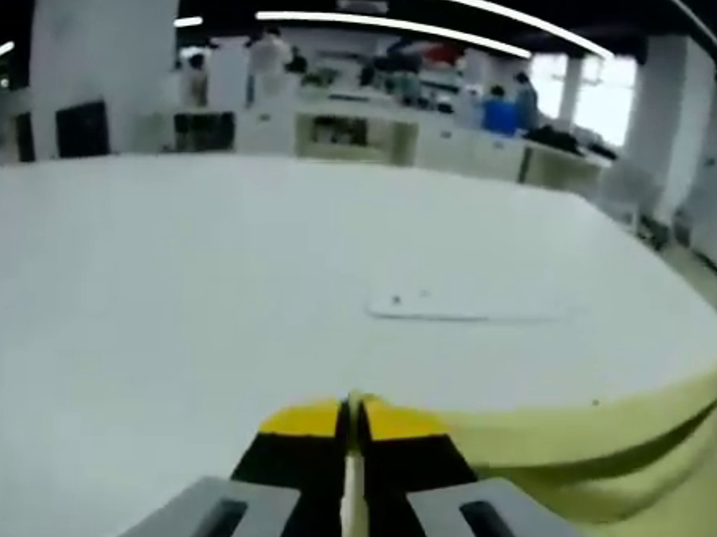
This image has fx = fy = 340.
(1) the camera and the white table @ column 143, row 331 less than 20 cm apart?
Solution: No.
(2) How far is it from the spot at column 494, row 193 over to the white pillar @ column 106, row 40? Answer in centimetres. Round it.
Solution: 266
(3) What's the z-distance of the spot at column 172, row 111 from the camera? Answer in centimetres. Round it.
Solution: 185
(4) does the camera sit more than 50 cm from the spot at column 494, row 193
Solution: Yes.
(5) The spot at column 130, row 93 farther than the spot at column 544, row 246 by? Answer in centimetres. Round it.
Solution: 133
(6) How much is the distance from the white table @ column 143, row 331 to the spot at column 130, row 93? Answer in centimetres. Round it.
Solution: 258
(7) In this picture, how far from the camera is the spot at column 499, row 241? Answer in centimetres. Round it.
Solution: 54
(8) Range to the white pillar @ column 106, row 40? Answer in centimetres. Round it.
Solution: 151
